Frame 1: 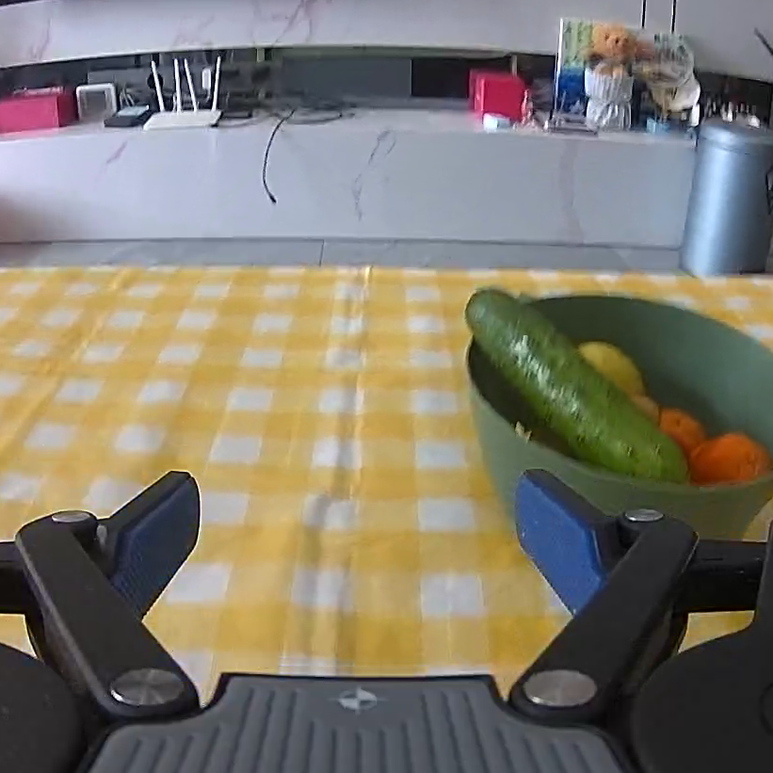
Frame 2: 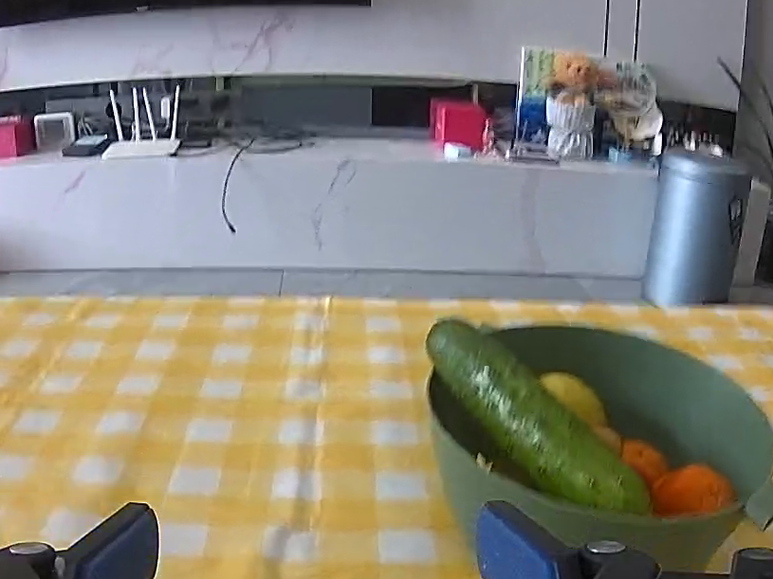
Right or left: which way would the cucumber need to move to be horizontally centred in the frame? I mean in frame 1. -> Left.
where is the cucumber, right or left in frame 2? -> Right.
